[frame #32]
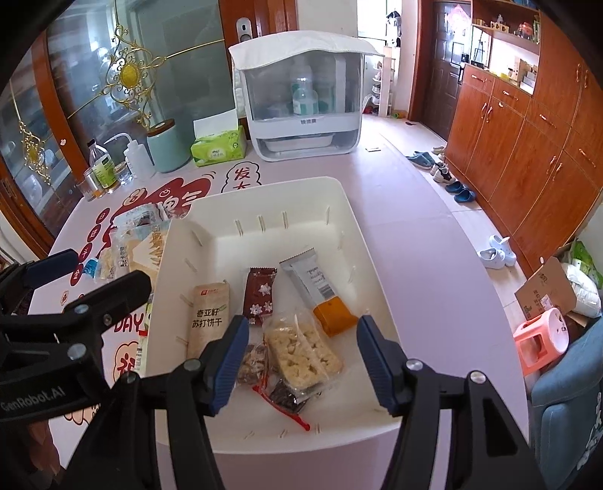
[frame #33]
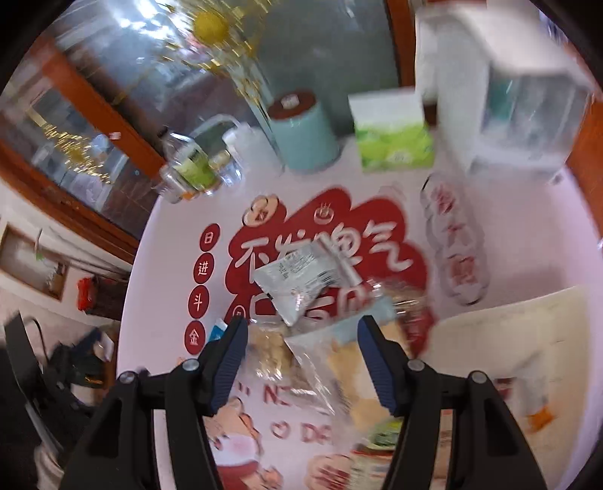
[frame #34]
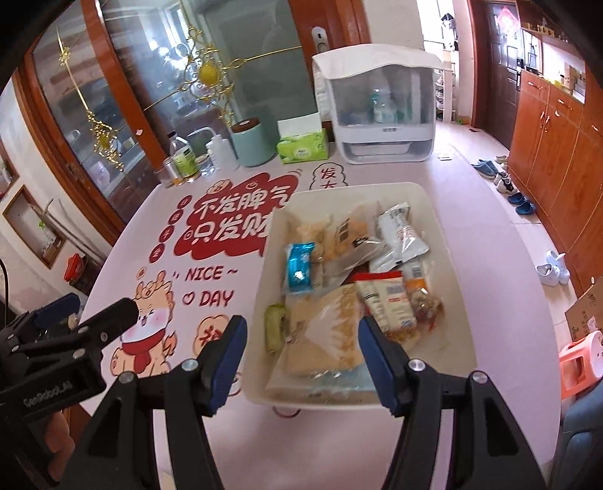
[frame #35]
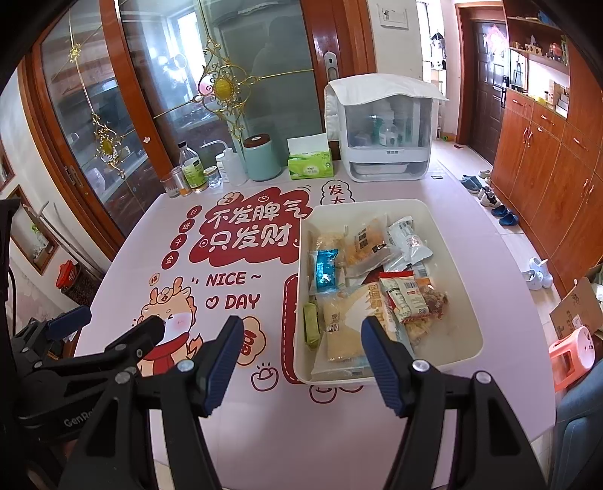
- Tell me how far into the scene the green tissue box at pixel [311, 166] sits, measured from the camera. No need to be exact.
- 0.63m
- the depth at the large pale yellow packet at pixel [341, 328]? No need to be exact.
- 0.28m
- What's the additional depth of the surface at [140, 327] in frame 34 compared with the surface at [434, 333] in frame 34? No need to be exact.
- 0.13m
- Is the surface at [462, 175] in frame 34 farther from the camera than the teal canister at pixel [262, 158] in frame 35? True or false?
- False
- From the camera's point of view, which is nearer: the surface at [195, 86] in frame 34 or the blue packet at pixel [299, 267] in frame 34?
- The blue packet at pixel [299, 267] in frame 34
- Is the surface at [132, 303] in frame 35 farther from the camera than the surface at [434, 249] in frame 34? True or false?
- True
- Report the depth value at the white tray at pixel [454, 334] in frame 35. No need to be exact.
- 0.29m
